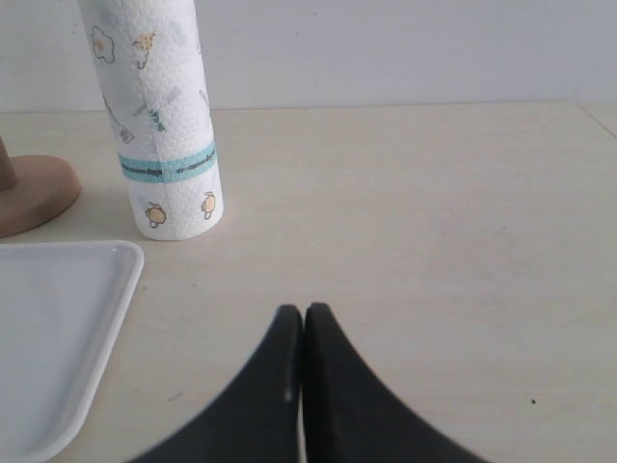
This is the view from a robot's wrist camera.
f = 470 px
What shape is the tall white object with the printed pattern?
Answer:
It is shaped like an upright cylinder.
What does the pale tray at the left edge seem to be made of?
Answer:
It looks like it is made of plastic.
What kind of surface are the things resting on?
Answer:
A light wooden tabletop
Need depth of point (587, 306) from the camera. Spell it out.
Answer:
Thirty-five centimetres
Depth to point (432, 247), please. Spell it out.
Answer:
Forty-one centimetres
which of point (414, 393) and point (111, 107) does the camera see from farther away
Answer:
Point (111, 107)
What's farther from the viewpoint: the roll at (154, 116) or point (332, 204)?
Answer:
Point (332, 204)
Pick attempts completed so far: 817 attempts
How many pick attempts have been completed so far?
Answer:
817 attempts
